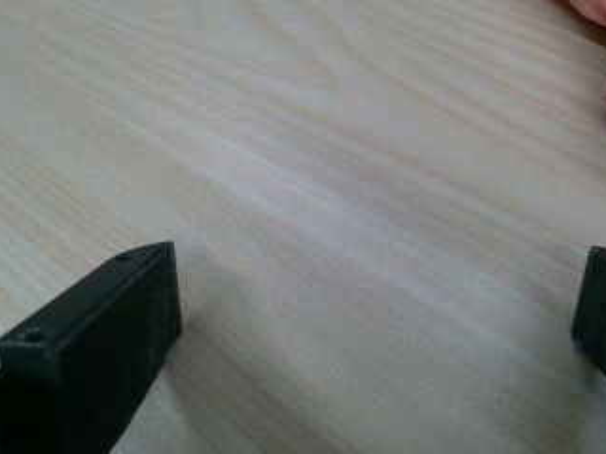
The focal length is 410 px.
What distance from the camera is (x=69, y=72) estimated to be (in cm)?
14.3

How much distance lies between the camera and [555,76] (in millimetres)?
129

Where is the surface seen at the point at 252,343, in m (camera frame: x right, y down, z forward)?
(-0.012, 0.027, 0.098)

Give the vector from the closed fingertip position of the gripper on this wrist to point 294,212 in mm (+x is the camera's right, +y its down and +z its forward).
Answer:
(-20, -10, 1)

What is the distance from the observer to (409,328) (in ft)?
0.32

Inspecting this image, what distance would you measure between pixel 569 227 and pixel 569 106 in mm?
44

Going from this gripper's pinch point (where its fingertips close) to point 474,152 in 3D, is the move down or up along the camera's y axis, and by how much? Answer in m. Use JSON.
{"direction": "up", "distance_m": 0.029}

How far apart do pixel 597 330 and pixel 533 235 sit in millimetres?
36

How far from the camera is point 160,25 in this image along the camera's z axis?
0.498 ft

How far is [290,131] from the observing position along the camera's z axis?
0.13 meters

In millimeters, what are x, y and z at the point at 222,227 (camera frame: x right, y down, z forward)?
(-21, 0, 112)

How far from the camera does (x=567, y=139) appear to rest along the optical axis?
117 millimetres

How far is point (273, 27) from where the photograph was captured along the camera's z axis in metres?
0.15

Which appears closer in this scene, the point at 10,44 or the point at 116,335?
the point at 116,335

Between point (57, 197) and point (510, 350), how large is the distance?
12.6cm

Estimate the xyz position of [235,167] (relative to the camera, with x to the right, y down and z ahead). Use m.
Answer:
(-0.019, -0.017, 0.121)

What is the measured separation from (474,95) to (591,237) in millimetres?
56

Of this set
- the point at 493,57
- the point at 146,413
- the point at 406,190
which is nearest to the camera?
the point at 146,413

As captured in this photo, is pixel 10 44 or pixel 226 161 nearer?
pixel 226 161

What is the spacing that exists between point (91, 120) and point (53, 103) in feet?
0.05

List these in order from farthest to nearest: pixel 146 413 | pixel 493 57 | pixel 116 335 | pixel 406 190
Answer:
pixel 493 57, pixel 406 190, pixel 146 413, pixel 116 335

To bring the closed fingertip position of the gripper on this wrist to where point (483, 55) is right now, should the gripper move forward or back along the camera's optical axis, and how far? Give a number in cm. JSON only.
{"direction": "forward", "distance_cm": 2.4}

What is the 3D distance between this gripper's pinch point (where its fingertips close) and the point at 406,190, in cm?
2.0

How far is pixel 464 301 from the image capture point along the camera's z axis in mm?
98

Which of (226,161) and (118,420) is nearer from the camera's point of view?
(118,420)

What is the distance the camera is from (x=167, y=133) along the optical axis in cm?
12.8

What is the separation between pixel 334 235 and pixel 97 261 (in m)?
0.06
